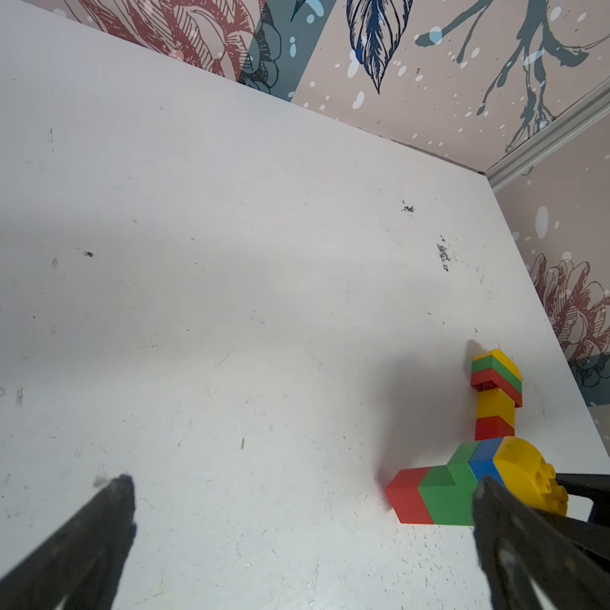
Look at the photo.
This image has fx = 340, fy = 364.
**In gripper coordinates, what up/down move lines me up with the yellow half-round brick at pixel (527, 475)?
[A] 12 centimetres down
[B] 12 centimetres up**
A

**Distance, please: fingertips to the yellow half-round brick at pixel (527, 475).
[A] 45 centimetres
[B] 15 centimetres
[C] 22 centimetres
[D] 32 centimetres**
C

